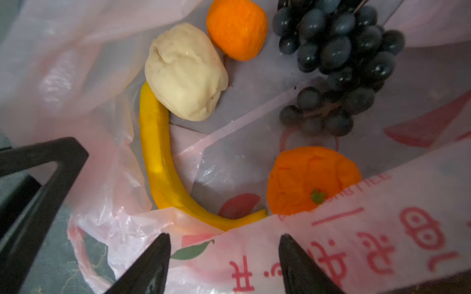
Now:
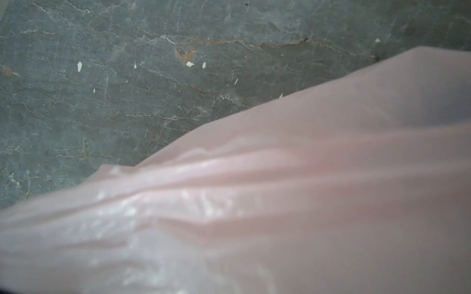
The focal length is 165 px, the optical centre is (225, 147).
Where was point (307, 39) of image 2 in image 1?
out of view
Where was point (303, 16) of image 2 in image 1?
out of view
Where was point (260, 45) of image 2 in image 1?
out of view
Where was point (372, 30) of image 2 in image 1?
out of view
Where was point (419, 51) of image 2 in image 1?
out of view
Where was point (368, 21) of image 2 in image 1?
out of view
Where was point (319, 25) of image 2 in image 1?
out of view
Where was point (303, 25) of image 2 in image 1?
out of view
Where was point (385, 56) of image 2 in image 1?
out of view
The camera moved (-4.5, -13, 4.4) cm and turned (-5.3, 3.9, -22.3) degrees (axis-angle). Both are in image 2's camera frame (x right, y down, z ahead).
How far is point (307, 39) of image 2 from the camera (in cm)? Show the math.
Same point in image 1: out of view, so can't triangulate
Depth by eye ≈ 13.1 cm
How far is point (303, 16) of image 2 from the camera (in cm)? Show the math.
Same point in image 1: out of view, so can't triangulate
Depth by eye ≈ 13.3 cm
